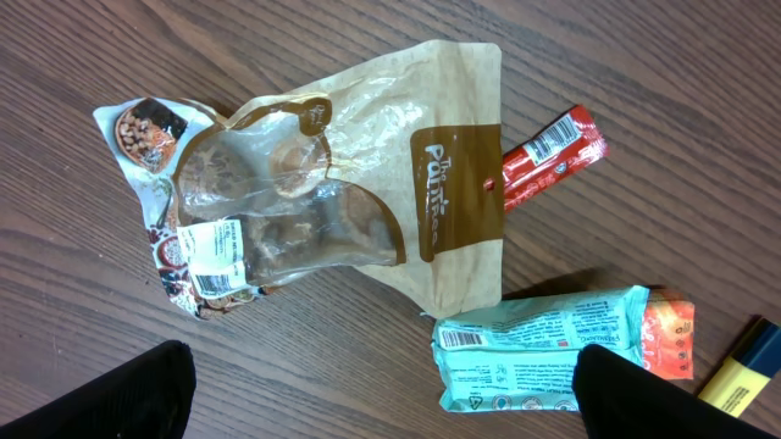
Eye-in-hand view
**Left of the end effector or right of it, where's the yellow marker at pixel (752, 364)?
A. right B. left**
A

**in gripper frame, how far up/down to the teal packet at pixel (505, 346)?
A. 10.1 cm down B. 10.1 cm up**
A

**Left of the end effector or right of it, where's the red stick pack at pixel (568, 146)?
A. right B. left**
A

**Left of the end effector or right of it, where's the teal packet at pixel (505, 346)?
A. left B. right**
B

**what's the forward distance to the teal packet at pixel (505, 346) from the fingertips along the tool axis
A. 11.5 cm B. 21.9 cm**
A

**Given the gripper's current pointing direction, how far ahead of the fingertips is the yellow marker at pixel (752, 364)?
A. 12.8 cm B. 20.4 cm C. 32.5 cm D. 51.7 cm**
A

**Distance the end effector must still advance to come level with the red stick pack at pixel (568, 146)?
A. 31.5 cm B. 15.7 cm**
B

